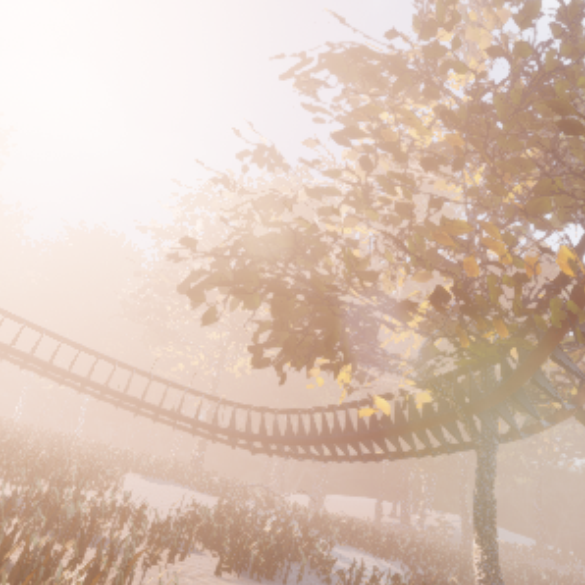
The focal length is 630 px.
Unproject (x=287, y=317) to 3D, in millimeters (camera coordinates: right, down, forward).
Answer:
(-86, 535, 14945)

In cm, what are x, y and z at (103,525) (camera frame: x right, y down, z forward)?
(-586, 719, 2006)

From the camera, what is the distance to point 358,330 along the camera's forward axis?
14.1 meters

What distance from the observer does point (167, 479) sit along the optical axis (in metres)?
42.5

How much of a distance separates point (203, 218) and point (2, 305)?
4516 centimetres

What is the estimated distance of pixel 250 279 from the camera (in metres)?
15.0

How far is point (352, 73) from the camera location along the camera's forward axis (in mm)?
17314

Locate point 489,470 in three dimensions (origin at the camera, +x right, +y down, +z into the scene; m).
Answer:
(5.18, 4.58, 16.38)

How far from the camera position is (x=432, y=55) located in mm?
15552

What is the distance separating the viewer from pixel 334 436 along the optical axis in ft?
80.0

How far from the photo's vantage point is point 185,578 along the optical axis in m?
18.1

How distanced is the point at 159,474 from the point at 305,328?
102 ft

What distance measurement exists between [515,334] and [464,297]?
2906 millimetres

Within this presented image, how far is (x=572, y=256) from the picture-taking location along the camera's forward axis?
1224 centimetres

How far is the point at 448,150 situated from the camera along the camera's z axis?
75.2 feet
